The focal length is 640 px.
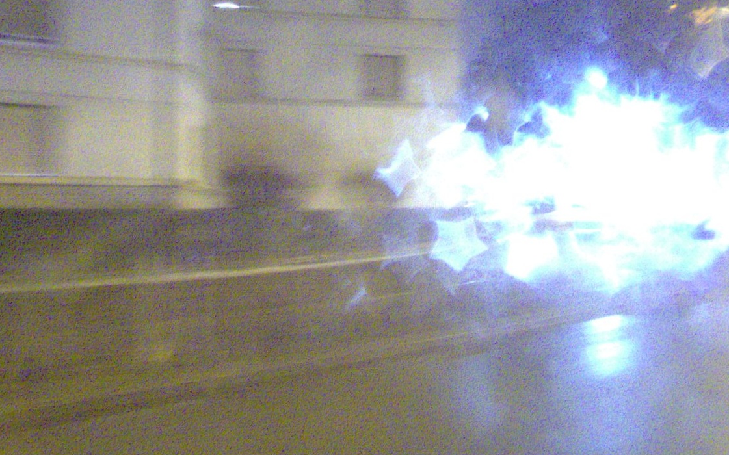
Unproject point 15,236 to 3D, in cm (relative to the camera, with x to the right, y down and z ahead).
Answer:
(-510, 11, 985)

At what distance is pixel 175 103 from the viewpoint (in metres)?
17.5

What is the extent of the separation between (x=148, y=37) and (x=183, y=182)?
12.4 ft

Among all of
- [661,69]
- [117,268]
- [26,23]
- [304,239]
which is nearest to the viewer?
[117,268]

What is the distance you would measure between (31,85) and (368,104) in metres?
10.9

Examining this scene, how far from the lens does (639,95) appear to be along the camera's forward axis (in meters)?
45.8

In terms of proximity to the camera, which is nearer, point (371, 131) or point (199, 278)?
point (199, 278)

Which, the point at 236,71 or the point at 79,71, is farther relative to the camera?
the point at 236,71

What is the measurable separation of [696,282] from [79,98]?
47.9 feet

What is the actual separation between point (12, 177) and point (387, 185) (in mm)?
9230

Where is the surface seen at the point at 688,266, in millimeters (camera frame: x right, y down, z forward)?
(5987, 704, 11461)

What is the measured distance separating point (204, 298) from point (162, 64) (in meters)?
9.78

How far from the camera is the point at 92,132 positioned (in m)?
16.6

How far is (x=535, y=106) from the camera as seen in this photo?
39.4 meters

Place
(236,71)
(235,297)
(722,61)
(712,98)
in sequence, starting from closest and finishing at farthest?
(235,297) < (236,71) < (722,61) < (712,98)

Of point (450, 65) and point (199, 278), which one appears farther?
point (450, 65)

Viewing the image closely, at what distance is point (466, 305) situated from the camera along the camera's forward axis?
812 centimetres

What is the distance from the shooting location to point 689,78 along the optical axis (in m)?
26.5

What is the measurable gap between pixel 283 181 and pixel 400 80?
9.93 m

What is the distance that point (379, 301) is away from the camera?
8.57 meters

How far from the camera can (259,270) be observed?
1207 cm

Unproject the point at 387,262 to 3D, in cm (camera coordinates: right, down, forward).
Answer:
(48, 66, 1299)

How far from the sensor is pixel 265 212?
12316 mm
